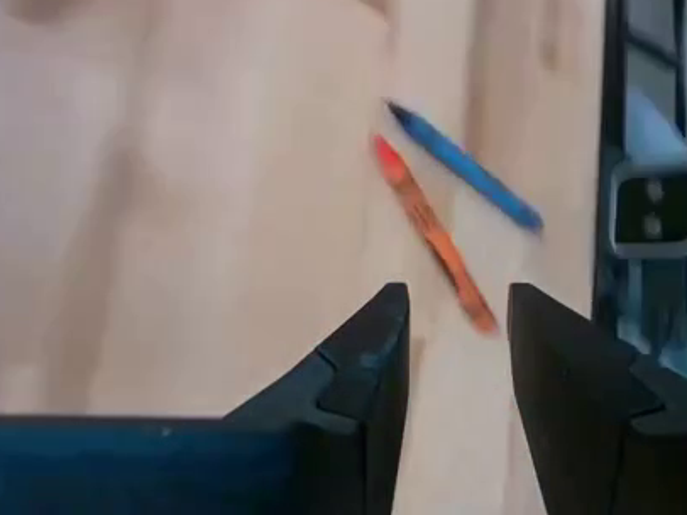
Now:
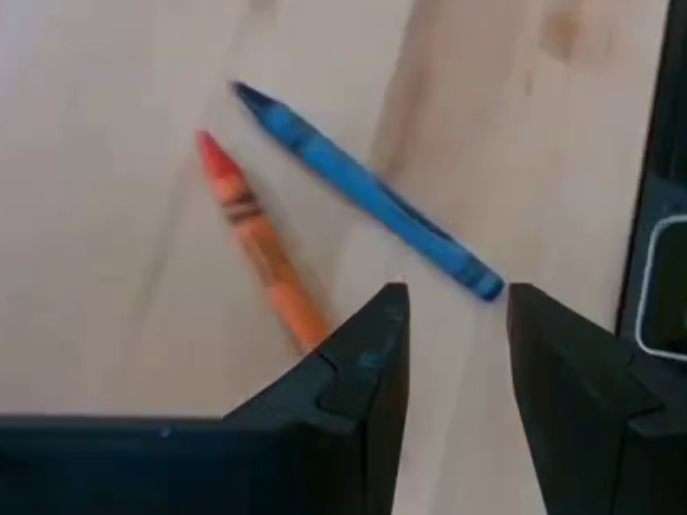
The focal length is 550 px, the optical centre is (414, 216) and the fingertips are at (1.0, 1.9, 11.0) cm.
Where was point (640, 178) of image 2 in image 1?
[597, 148]
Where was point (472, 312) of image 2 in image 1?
[524, 243]
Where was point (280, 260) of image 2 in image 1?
[431, 216]
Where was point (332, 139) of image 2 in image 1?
[442, 136]
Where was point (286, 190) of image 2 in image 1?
[423, 171]
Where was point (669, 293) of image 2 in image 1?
[629, 216]
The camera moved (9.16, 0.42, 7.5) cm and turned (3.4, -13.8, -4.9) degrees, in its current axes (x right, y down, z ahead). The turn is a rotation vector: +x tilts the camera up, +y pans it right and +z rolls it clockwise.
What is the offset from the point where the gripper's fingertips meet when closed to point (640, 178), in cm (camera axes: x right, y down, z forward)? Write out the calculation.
Same point in image 1: (597, 148)
Lens distortion: small
With the camera's turn undone = (597, 148) rotated by (-3.4, 13.8, 4.9) degrees = (763, 199)
Shift in x = 763 - 640 = 123 px
Pixels from centre = 763 - 414 = 349 px
Depth = (focal length * move right - pixels from centre * move ahead) / shift = (550 * 9.16 - 349 * 7.5) / 123 = (5038 - 2617.5) / 123 = 2420.5 / 123 = 19.7 cm
Right of the camera = (x - centre x) * depth / focal length = (640 - 414) * 19.7 / 550 = 8.1 cm
Down from the camera = (y - centre y) * depth / focal length = (178 - 216) * 19.7 / 550 = -1.4 cm
From the fingertips = (right, down, depth) - fingertips = (8.1, -1.4, 19.7) - (1.0, 1.9, 11.0) = (7.1, -3.3, 8.7) cm
Would closing now pinch that exact spot? no
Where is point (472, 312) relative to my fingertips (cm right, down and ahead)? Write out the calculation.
Same point in image 1: (524, 243)
Lens distortion: small
With the camera's turn undone = (524, 243) rotated by (-3.4, 13.8, 4.9) degrees = (668, 296)
Shift in x = 668 - 472 = 196 px
Pixels from centre = 668 - 414 = 254 px
Depth = (focal length * move right - pixels from centre * move ahead) / shift = (550 * 9.16 - 254 * 7.5) / 196 = (5038 - 1905) / 196 = 3133 / 196 = 16.0 cm
Right of the camera = (x - centre x) * depth / focal length = (472 - 414) * 16.0 / 550 = 1.7 cm
Down from the camera = (y - centre y) * depth / focal length = (312 - 216) * 16.0 / 550 = 2.8 cm
From the fingertips = (right, down, depth) - fingertips = (1.7, 2.8, 16.0) - (1.0, 1.9, 11.0) = (0.7, 0.9, 5.0) cm
Would closing now pinch that exact spot? no
